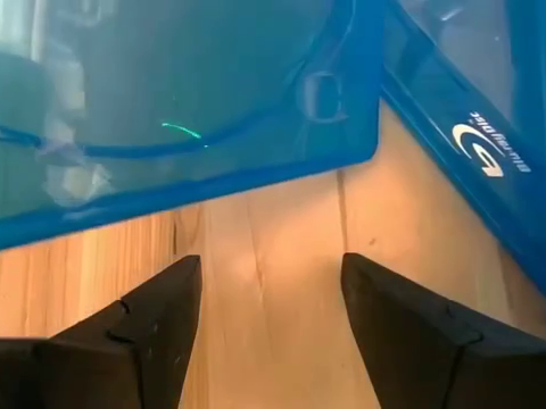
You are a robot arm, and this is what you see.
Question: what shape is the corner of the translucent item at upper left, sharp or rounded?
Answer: Rounded corner

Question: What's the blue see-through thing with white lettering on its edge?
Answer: It's a Blu-ray Disc case.

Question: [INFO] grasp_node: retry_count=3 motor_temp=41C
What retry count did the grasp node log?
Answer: The logged retry count is 3.

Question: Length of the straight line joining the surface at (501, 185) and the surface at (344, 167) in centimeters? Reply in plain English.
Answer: Just about 4.3 centimeters.

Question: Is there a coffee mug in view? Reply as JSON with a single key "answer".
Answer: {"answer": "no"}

